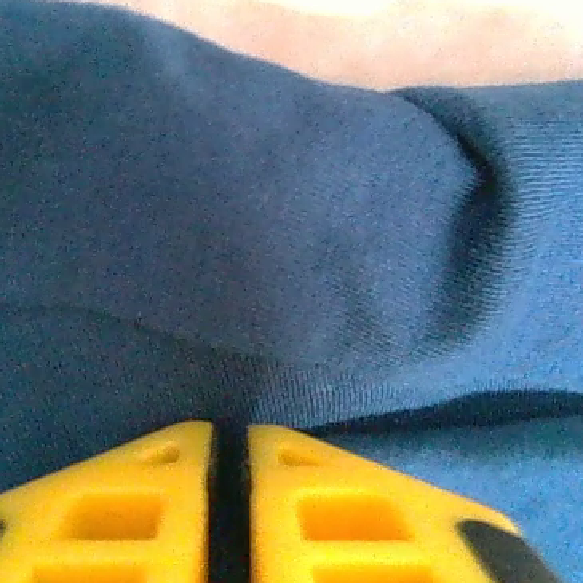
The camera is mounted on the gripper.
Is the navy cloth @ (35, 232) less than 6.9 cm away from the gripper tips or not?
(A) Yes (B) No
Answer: A
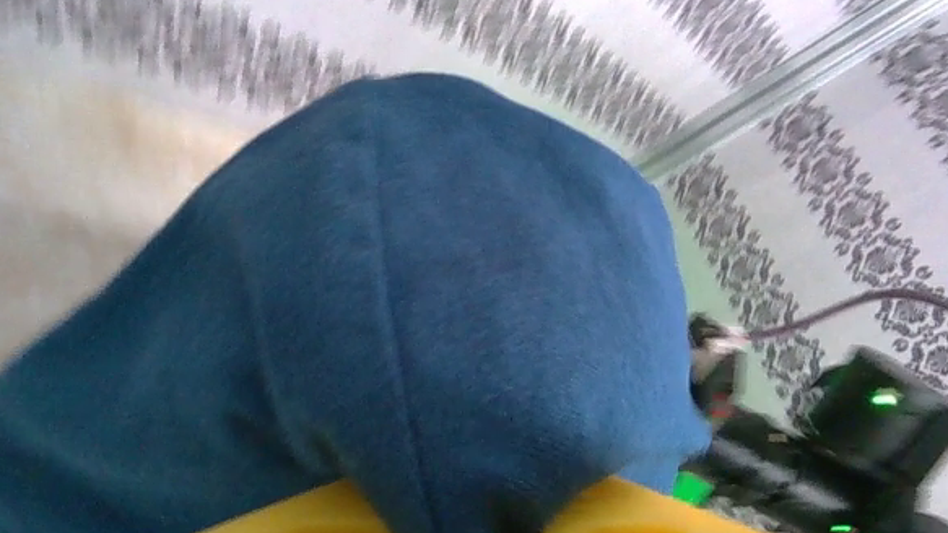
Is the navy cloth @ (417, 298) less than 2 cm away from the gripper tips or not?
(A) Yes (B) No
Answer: B
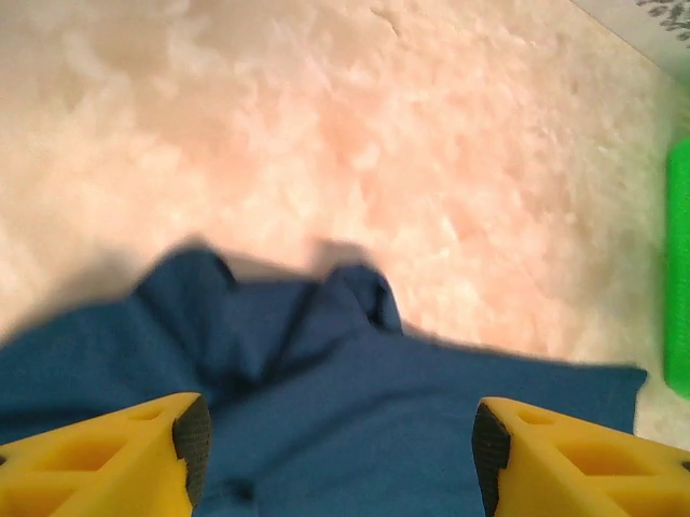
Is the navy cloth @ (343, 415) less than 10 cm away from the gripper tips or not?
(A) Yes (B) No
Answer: B
